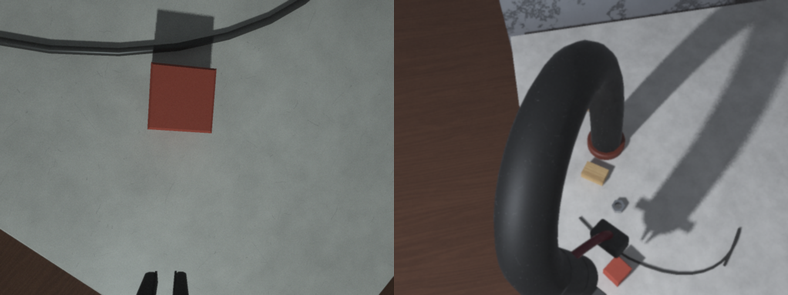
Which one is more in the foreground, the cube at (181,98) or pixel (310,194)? the cube at (181,98)
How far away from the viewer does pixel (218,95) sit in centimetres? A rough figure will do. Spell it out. twenty-three centimetres
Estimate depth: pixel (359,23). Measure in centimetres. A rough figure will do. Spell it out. twenty-four centimetres
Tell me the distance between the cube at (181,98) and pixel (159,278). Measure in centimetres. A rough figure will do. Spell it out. fifteen centimetres
